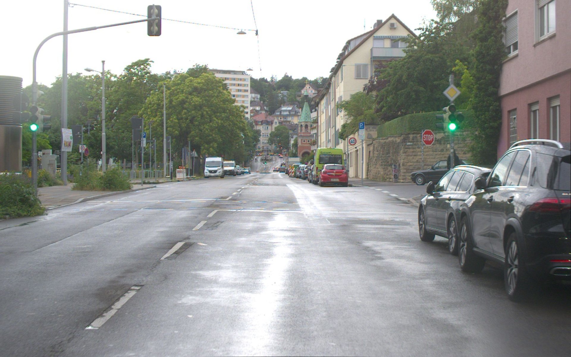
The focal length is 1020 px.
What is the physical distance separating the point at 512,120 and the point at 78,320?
26886mm

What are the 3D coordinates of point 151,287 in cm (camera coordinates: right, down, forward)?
(-151, 127, 1165)

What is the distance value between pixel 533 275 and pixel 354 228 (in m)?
11.8

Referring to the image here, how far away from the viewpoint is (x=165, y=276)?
12971mm

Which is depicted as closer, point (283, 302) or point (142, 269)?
point (283, 302)

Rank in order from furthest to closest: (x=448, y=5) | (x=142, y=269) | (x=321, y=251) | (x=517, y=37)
1. (x=448, y=5)
2. (x=517, y=37)
3. (x=321, y=251)
4. (x=142, y=269)

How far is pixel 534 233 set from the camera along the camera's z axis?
1052 cm

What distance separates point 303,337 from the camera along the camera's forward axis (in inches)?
346

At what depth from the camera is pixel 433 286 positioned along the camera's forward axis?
40.5ft

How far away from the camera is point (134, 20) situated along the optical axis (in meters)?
32.4

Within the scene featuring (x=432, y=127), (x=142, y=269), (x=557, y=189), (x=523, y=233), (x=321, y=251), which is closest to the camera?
(x=557, y=189)

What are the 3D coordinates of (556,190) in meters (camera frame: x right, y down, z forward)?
(2.77, 0.16, 10.35)

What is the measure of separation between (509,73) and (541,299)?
2433 centimetres

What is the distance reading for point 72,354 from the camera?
792 centimetres

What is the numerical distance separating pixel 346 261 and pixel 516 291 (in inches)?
179

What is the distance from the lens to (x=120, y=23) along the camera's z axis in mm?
32388

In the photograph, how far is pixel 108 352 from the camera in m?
7.87

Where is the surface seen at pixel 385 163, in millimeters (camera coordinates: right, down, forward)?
(7656, -828, 76848)

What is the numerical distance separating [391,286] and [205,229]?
9.37 meters

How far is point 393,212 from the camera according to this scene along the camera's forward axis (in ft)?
93.7

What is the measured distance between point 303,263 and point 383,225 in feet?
29.5

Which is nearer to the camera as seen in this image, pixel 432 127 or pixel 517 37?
pixel 517 37

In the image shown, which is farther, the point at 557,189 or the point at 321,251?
the point at 321,251
